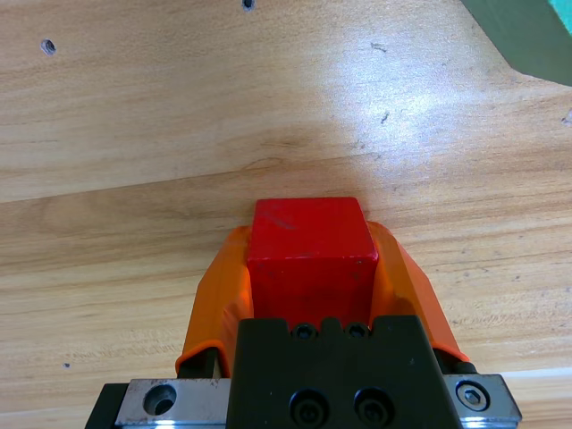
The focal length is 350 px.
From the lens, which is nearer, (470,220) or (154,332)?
(470,220)

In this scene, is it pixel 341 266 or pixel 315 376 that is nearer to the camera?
pixel 315 376

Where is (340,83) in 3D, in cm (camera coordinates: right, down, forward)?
(1.9, -4.5, 11.9)

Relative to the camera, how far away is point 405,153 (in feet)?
0.429

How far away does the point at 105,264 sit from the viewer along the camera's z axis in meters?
0.158

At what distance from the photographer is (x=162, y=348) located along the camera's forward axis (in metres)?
0.187

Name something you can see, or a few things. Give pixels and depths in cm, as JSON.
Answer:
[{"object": "green cube", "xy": [527, 37], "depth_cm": 9.1}, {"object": "red cube", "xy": [312, 259], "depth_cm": 10.8}]

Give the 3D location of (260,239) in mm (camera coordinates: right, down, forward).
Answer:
(-8, 7, 117)

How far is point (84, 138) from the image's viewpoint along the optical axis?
0.423 ft

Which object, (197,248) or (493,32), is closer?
(493,32)

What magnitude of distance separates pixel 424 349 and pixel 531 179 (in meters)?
0.105

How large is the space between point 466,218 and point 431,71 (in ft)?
0.205

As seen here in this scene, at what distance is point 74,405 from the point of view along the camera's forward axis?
8.46 inches

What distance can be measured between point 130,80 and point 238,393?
0.348ft

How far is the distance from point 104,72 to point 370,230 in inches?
4.20

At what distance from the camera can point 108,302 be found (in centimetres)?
17.1

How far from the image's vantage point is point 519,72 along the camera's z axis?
0.381 ft

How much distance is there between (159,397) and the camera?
76mm
